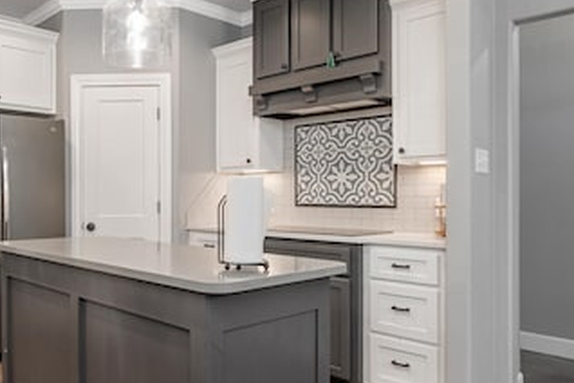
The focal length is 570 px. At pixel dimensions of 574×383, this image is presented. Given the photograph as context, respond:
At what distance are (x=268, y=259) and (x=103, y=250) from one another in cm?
74

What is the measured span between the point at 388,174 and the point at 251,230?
241 centimetres

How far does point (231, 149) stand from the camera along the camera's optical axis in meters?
4.73

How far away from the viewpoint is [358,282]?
3.50 meters

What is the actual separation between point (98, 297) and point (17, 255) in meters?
0.77

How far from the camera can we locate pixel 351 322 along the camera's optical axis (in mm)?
3519

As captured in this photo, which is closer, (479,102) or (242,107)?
(479,102)

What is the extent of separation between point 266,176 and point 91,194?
1.47 m

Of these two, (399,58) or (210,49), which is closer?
(399,58)

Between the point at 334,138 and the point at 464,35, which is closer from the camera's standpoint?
the point at 464,35

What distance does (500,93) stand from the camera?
10.9 feet

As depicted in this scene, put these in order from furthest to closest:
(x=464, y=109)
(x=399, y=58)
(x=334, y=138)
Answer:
(x=334, y=138)
(x=399, y=58)
(x=464, y=109)

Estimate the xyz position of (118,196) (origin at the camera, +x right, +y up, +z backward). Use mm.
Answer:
(-1358, -36, -4446)

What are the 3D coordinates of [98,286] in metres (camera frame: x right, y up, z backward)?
(-0.71, -0.36, -2.08)

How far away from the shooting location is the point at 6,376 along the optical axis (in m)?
2.71

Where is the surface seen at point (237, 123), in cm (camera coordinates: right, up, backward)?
(-42, 55, -468)

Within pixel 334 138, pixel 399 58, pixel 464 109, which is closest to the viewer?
pixel 464 109

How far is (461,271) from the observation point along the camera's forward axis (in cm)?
308

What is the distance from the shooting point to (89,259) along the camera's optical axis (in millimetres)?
2095

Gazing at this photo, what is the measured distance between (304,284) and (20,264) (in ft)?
4.62

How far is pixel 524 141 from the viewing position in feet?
15.3

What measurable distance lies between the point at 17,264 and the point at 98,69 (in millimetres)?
2271

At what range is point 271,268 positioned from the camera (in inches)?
78.1
